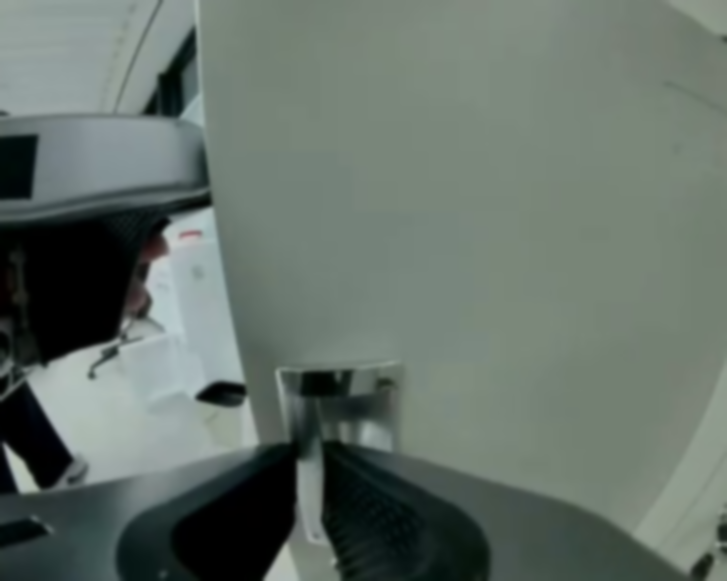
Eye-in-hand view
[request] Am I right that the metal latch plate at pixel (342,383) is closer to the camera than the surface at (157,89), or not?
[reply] Yes
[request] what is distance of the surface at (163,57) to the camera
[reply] It's roughly 175.3cm from the lens.
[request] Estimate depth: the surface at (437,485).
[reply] It's about 7.2cm away.
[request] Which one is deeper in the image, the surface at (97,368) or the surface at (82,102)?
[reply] The farther one is the surface at (82,102).
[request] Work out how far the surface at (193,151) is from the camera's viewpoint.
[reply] Depth: 7.3cm.
